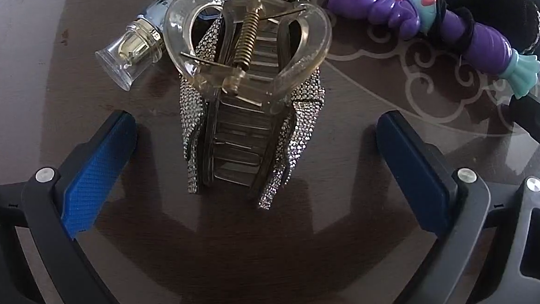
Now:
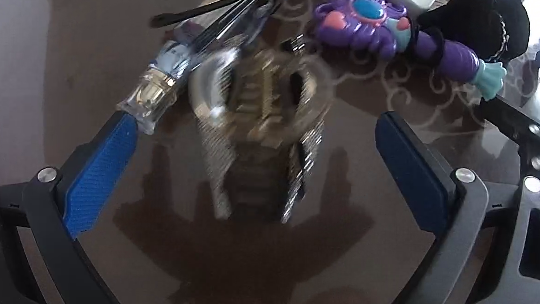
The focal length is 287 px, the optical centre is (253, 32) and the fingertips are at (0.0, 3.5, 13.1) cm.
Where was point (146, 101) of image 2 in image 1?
[127, 53]
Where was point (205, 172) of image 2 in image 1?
[182, 139]
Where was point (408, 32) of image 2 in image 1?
[434, 8]
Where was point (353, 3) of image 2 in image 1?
out of view
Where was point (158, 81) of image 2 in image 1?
[144, 33]
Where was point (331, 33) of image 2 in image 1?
[346, 1]
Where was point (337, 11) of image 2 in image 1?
out of view
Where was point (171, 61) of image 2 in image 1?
[161, 14]
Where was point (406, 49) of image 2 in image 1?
[431, 27]
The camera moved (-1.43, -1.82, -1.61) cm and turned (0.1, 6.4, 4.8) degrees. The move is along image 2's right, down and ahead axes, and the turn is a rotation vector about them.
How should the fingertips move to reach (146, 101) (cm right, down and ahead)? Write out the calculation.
In image 1: (127, 53)
Lens distortion: small
Corrected for the turn = (127, 53) rotated by (-0.1, -6.4, -4.8) degrees = (89, 67)
Disparity in x = 89 − 146 = -57 px
Pixels from centre = 89 − 253 = -164 px
Depth = (focal length × move right − pixels from centre × move ahead) ÷ disparity = (287 × (-1.43) − (-164) × (-1.61)) ÷ (-57) = (-410.41 − 264.04) ÷ (-57) = -674.45 ÷ (-57) = 11.8 cm
Right of the camera ≈ -4.8 cm
Down from the camera ≈ 3.1 cm
Offset = (right, down, depth) − fingertips = (-4.8, 3.1, 11.8) − (0.0, 3.5, 13.1) = (-4.8, -0.4, -1.3) cm
Would closing now pinch that exact spot? maybe
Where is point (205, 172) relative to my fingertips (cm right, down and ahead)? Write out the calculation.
In image 1: (182, 139)
Lens distortion: large, but it mostly cancels out here
Corrected for the turn = (182, 139) rotated by (-0.1, -6.4, -4.8) degrees = (157, 150)
Disparity in x = 157 − 205 = -48 px
Pixels from centre = 157 − 253 = -96 px
Depth = (focal length × move right − pixels from centre × move ahead) ÷ disparity = (287 × (-1.43) − (-96) × (-1.61)) ÷ (-48) = (-410.41 − 154.56) ÷ (-48) = -564.97 ÷ (-48) = 11.8 cm
Right of the camera ≈ -2.2 cm
Down from the camera ≈ 6.4 cm
Offset = (right, down, depth) − fingertips = (-2.2, 6.4, 11.8) − (0.0, 3.5, 13.1) = (-2.2, 2.9, -1.3) cm
Would closing now pinch that exact spot? no
